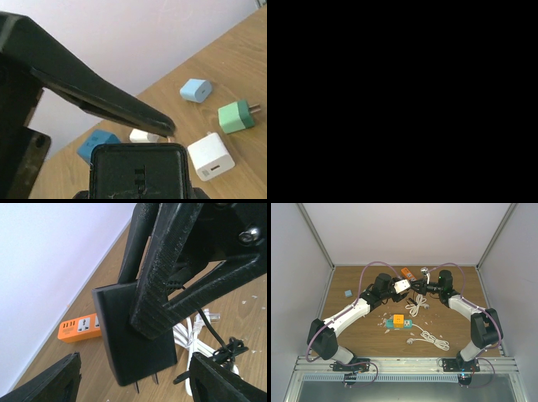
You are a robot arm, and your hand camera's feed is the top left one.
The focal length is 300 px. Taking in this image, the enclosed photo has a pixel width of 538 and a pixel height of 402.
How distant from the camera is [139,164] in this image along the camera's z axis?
3.11 inches

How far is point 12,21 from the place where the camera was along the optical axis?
0.402ft

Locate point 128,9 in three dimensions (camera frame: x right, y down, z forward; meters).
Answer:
(-0.011, -0.203, 0.681)

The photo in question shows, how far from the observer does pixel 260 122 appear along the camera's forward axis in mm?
435

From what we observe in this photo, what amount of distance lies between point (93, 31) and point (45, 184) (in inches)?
13.87

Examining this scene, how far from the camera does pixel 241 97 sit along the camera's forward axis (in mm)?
499

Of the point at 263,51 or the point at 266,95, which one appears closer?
the point at 266,95

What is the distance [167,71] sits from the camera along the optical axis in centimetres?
76.1

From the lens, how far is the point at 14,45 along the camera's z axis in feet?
0.394

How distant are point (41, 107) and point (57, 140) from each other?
0.098 m

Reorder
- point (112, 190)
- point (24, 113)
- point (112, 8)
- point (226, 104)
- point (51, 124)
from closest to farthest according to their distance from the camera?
point (112, 190)
point (24, 113)
point (226, 104)
point (112, 8)
point (51, 124)

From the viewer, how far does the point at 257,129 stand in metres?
0.427

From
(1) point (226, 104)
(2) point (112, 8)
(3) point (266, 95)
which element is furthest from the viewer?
(2) point (112, 8)

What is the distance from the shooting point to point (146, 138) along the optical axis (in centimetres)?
52.1

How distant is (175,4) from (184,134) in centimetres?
34.2

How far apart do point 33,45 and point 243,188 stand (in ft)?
1.091

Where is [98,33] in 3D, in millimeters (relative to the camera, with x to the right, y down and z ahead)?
(-79, -150, 688)

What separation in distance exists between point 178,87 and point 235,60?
0.412 feet

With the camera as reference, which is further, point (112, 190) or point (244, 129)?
point (244, 129)

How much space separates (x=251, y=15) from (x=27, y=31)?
67.1 cm

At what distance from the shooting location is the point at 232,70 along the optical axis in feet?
1.875

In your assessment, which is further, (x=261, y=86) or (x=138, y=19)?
(x=138, y=19)

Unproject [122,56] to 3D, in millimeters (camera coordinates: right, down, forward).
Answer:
(-25, -103, 721)
